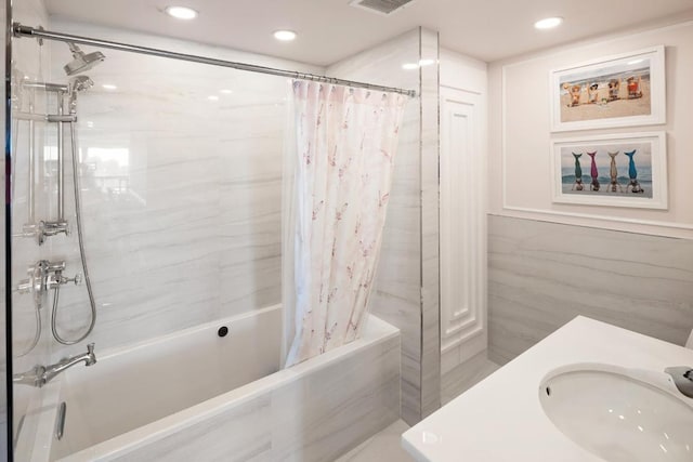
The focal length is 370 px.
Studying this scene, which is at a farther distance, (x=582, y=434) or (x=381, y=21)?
(x=381, y=21)

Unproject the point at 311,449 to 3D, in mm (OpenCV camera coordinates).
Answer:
(-181, 1127, 1910)

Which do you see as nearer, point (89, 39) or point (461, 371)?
point (89, 39)

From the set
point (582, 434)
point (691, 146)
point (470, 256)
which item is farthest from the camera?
point (470, 256)

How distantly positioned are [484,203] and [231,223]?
1890 mm

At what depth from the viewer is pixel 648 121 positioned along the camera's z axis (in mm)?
2037

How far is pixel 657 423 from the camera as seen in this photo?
1.07 m

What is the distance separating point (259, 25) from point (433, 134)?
1.17m

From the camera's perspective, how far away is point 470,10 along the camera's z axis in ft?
6.19

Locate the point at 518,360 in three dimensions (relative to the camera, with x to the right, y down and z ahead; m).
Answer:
(0.58, 0.44, 1.25)

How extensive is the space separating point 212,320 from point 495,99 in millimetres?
2582

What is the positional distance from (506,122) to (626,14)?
90 cm

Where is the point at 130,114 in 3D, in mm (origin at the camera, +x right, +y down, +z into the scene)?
(-1226, -664, 2104)

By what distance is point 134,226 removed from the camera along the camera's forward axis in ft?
7.13

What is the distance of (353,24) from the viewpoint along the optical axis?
6.70ft

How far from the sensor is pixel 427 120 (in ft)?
7.22

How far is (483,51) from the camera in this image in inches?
99.4

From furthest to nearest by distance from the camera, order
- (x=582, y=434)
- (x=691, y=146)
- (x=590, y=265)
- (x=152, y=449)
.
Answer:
(x=590, y=265), (x=691, y=146), (x=152, y=449), (x=582, y=434)

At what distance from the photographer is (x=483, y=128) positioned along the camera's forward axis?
2.80 meters

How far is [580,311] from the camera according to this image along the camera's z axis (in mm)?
2422

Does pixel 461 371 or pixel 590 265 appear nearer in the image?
pixel 590 265

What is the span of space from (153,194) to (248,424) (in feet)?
4.63

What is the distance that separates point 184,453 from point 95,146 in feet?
5.33
